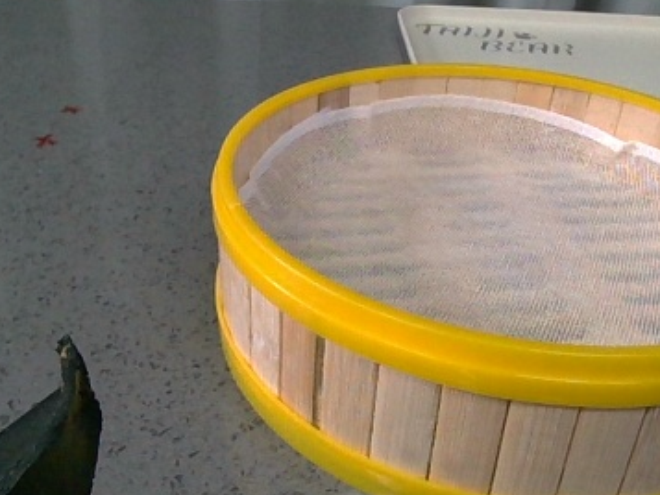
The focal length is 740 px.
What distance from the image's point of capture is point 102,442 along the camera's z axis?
0.232m

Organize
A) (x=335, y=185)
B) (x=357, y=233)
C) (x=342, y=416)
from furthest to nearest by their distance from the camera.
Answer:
(x=335, y=185)
(x=357, y=233)
(x=342, y=416)

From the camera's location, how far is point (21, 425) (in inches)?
3.39

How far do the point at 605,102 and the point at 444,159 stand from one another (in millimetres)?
78

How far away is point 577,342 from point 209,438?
0.404ft

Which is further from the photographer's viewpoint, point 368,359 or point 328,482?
point 328,482

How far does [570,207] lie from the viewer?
0.318m

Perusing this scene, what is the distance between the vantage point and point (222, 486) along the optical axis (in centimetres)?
21.9

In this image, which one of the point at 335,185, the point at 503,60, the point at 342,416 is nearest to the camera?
the point at 342,416

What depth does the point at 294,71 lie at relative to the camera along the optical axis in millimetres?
552

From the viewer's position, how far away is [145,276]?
1.019 ft

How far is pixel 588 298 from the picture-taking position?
26.2 cm

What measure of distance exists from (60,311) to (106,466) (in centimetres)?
8.5

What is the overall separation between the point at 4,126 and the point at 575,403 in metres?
0.378

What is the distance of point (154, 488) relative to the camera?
0.217m

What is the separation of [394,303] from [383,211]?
0.211 ft

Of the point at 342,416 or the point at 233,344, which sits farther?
the point at 233,344

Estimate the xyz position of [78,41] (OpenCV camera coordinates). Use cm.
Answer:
(-20.2, -16.6, 59.5)

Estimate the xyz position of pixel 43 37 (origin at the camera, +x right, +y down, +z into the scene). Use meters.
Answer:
(-0.233, -0.171, 0.600)

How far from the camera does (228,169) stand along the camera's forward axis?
258mm

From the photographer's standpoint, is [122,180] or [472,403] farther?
[122,180]

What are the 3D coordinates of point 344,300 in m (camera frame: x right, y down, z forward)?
(0.004, 0.014, 0.194)
